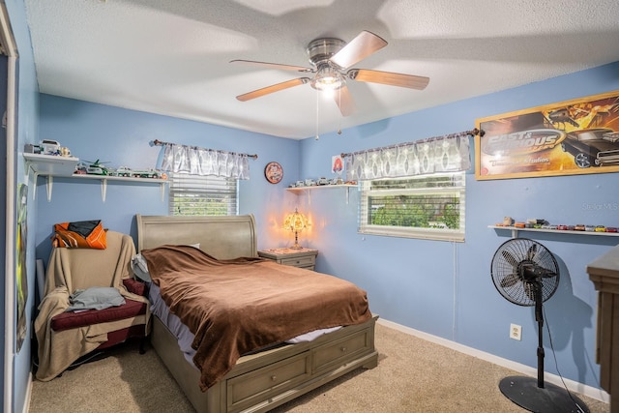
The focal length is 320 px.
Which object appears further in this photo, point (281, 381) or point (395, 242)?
point (395, 242)

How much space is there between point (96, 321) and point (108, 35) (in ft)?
7.04

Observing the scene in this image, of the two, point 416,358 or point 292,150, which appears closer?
point 416,358

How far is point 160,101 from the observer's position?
128 inches

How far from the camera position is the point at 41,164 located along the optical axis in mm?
2307

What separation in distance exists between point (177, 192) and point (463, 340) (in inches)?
140

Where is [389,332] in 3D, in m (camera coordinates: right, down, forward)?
(0.88, 1.39, 3.50)

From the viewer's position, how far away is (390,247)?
12.2 ft

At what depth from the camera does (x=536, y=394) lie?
7.55 feet

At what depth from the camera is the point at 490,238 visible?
290cm

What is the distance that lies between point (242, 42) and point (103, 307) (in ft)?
7.79

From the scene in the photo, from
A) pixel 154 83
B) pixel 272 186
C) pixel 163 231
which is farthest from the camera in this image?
pixel 272 186

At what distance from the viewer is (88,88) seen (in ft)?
9.62

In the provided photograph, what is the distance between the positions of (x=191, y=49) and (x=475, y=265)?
3.01 m

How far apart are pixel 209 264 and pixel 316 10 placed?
2697 millimetres

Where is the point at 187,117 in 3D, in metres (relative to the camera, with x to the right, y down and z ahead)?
(-1.49, -1.08, 3.85)

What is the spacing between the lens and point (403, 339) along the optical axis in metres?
3.29

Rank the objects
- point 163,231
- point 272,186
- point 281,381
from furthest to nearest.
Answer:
point 272,186
point 163,231
point 281,381

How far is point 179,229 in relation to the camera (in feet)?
12.2

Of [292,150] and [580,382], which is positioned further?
[292,150]

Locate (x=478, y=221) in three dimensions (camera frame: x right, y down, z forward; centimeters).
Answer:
(160, 14, 300)

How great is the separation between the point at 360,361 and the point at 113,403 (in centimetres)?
180

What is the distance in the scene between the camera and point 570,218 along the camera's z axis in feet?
8.07
